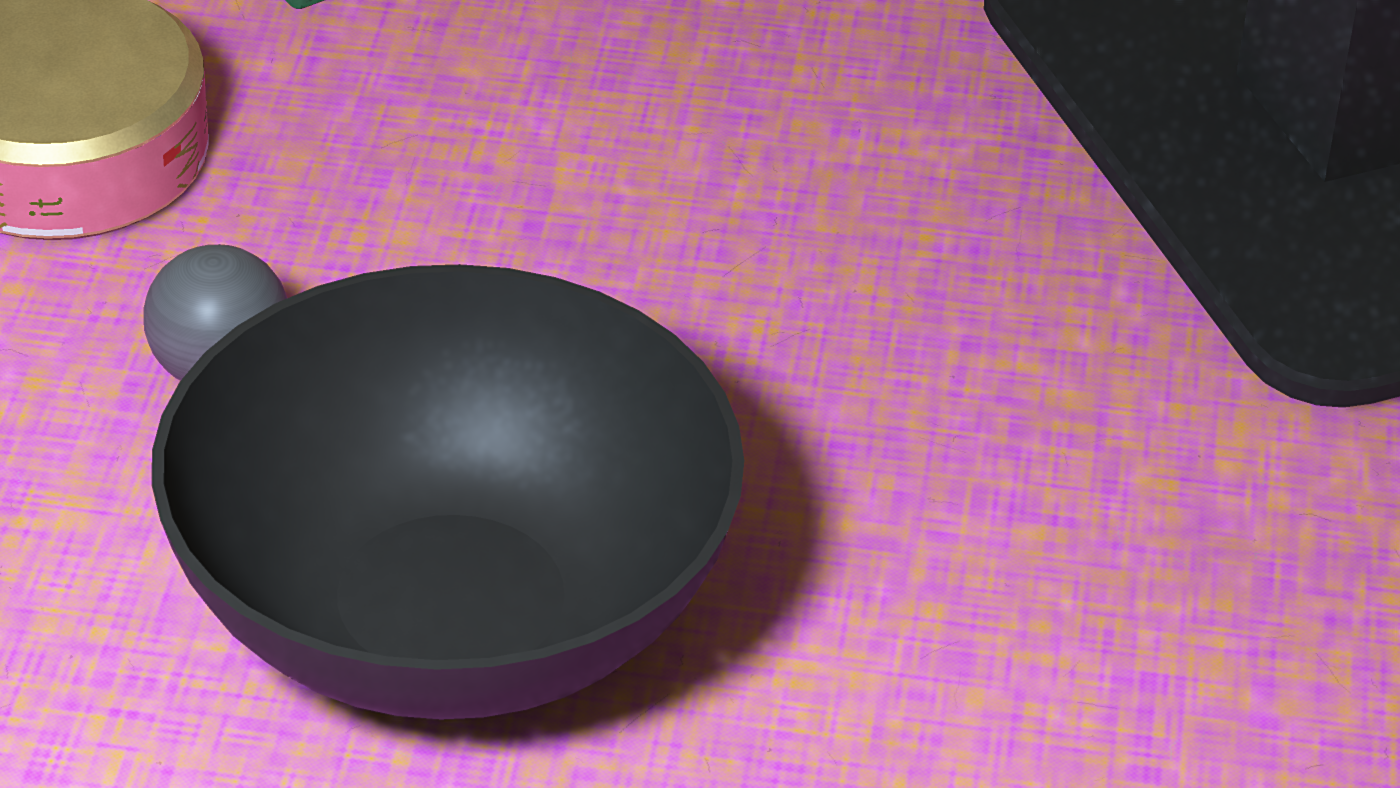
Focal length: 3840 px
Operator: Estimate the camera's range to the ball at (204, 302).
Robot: ~1025 mm.
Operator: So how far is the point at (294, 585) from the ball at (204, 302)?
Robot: ~87 mm.
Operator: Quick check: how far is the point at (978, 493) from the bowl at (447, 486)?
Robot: ~143 mm.
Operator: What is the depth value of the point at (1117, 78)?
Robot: ~1155 mm.
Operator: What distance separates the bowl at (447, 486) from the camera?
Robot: ~1019 mm.
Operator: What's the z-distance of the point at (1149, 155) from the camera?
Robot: ~1127 mm.
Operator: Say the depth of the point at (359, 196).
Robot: ~1117 mm.
